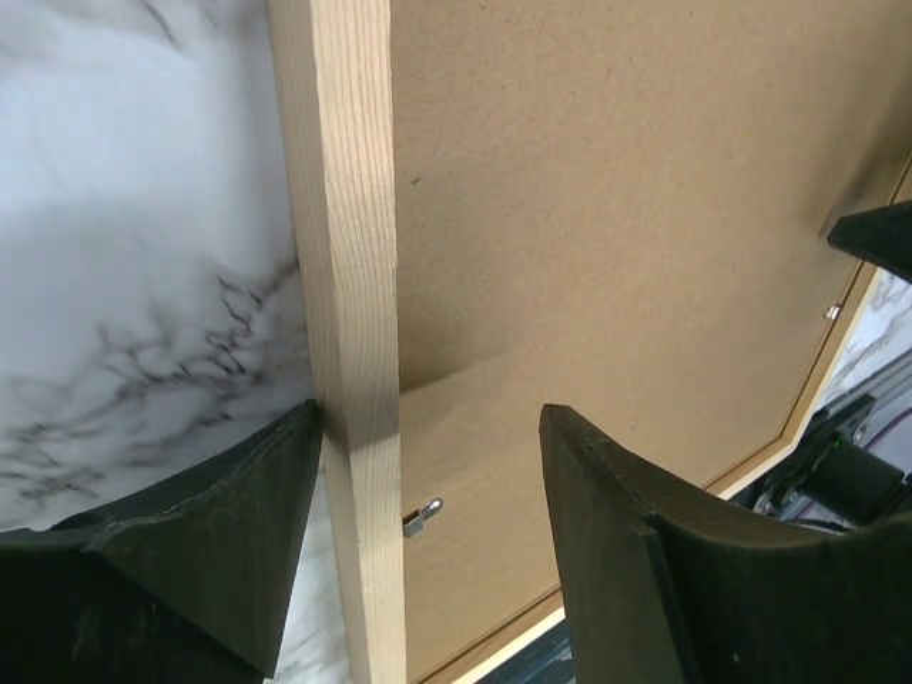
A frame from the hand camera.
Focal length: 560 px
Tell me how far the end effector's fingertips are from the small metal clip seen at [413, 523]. About 0.063 meters.
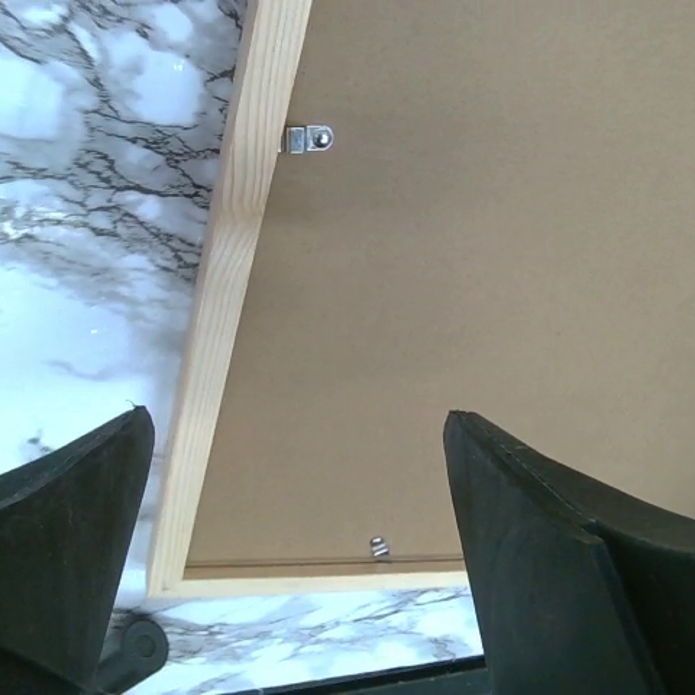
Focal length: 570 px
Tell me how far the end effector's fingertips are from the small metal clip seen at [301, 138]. About 0.094 meters.
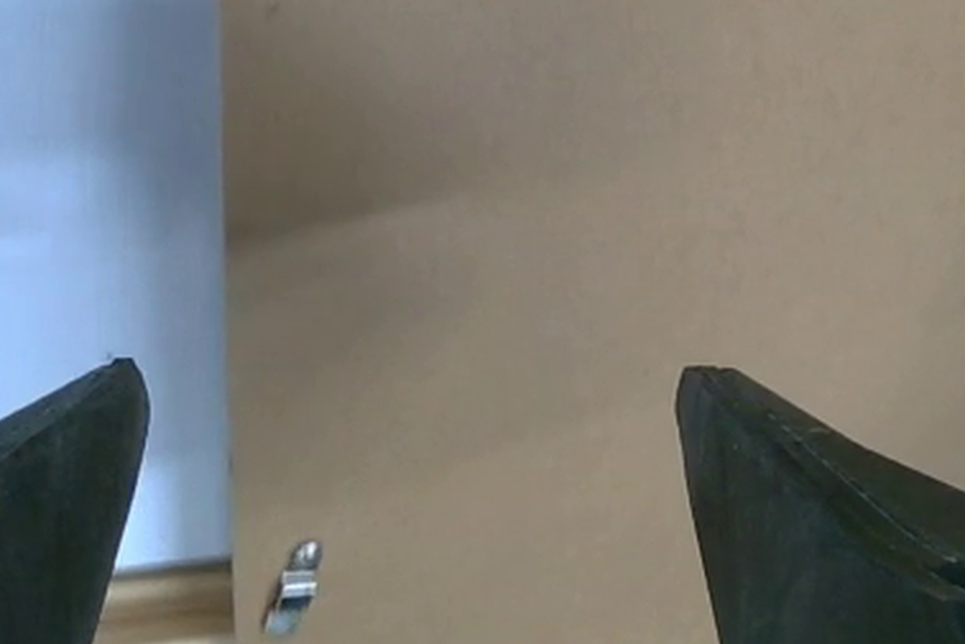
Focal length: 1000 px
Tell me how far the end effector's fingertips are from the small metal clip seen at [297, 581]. About 0.085 meters.
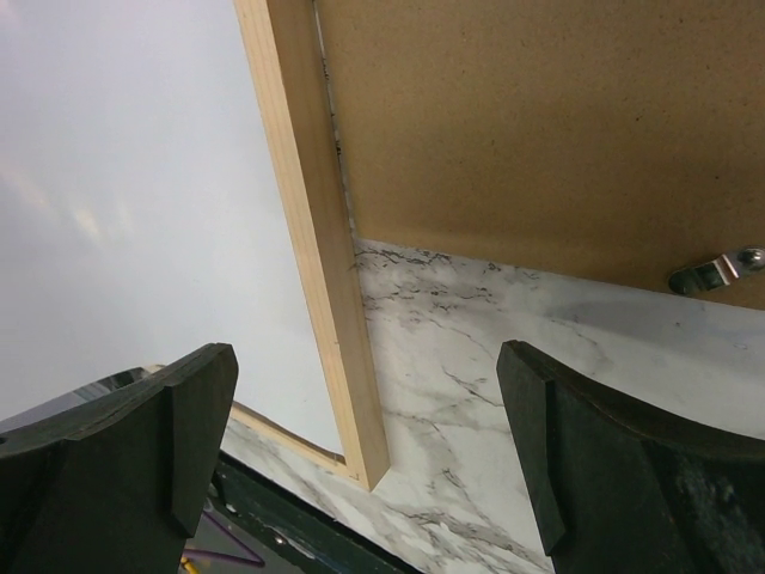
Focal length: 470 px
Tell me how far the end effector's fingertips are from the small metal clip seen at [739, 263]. About 0.104 meters.
